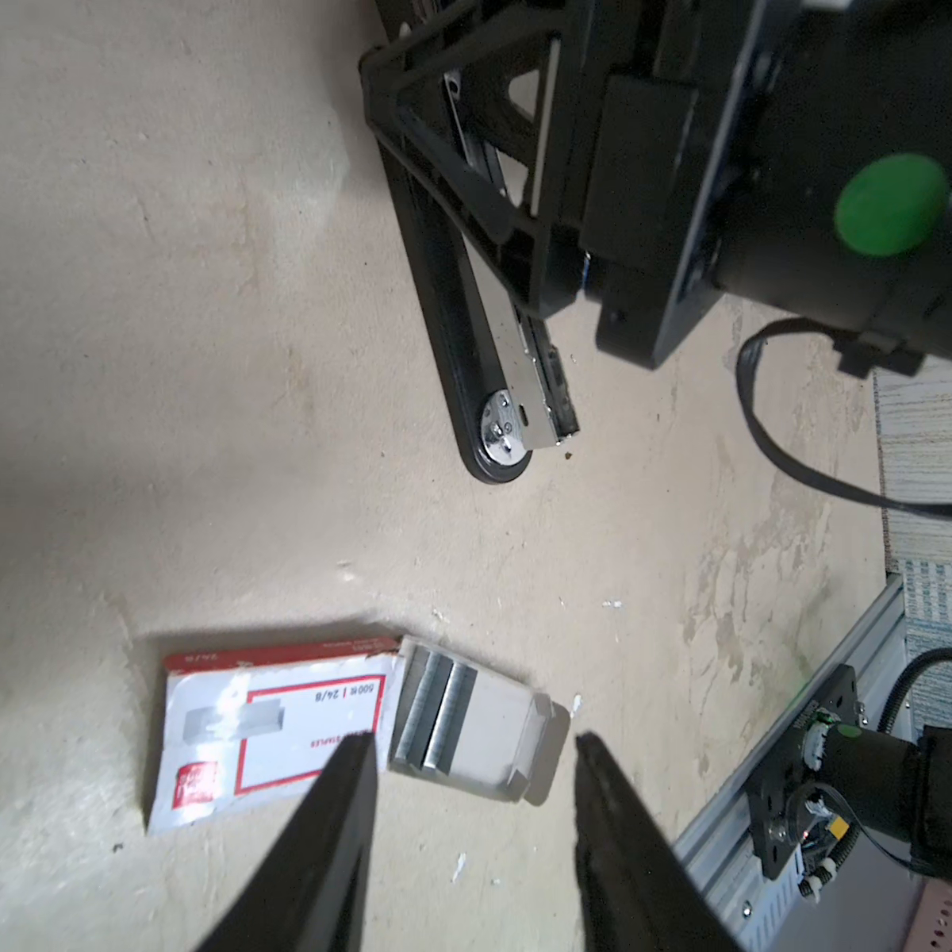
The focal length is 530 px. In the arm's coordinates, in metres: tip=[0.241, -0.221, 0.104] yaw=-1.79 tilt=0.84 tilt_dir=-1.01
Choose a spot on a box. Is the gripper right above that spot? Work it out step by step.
Box: at (260, 712)
Where the gripper would land: (296, 668)
Gap right in the picture: about -0.009 m
Gap up in the picture: about -0.010 m
Picture right, in the arm's axes = (cos(yaw), sin(yaw)) = (cos(-1.79), sin(-1.79)) = (-0.217, -0.976)
Picture up, in the arm's axes = (-sin(yaw), cos(yaw)) = (0.976, -0.217)
Move = gap right * picture right + gap up * picture up = -0.009 * (-0.217, -0.976) + (-0.010) * (0.976, -0.217) = (-0.008, 0.011) m
Target = tip + move = (0.241, -0.221) + (-0.008, 0.011) = (0.233, -0.210) m
Length of the move = sqrt((-0.008)^2 + 0.011^2) = 0.014 m
Lined up (within 0.02 m)? 0.014 < 0.02, so yes
